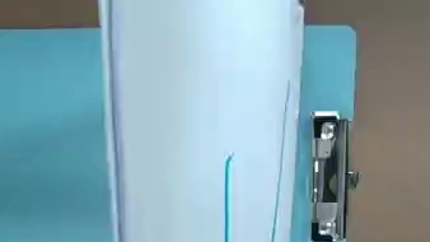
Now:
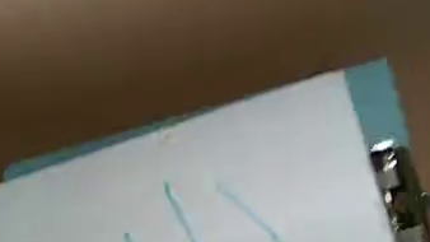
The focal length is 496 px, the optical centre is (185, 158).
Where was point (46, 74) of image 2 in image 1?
out of view
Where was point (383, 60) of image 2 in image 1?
[346, 26]
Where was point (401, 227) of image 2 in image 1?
[322, 199]
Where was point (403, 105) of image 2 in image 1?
[357, 78]
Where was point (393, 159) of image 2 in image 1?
[332, 130]
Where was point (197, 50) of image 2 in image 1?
out of view
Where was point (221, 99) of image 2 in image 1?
hidden
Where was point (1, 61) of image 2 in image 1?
out of view
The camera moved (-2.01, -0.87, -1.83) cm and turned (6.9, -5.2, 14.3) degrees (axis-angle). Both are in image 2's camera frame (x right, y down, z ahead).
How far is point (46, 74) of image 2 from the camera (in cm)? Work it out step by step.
Match in image 1: out of view, so can't triangulate
Depth by eye ≈ 38.8 cm
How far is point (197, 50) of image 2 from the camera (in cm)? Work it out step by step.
Match in image 1: out of view, so can't triangulate
Depth by eye ≈ 37.8 cm
